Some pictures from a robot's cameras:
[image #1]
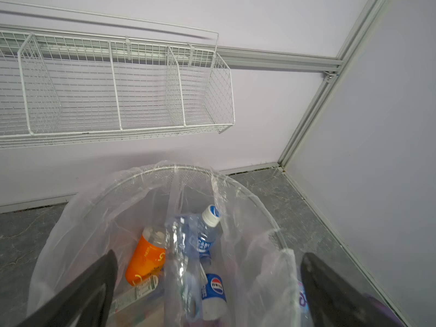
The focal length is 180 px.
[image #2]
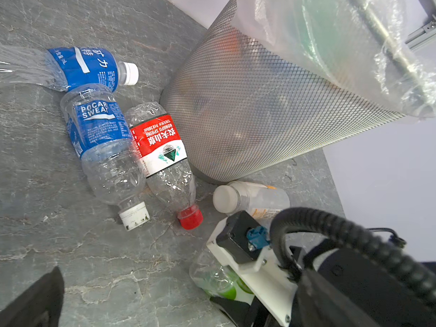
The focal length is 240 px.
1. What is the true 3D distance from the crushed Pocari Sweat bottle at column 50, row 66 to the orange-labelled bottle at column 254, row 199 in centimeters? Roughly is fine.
About 33 centimetres apart.
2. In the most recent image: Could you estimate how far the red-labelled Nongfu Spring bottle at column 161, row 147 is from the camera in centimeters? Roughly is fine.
31 centimetres or so.
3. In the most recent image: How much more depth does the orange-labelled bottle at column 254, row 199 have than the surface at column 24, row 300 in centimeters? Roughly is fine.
33 centimetres more distance.
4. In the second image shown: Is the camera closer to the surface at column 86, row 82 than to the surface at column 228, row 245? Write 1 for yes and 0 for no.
0
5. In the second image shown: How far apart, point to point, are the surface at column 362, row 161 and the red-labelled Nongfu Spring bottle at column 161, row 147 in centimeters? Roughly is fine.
approx 77 centimetres
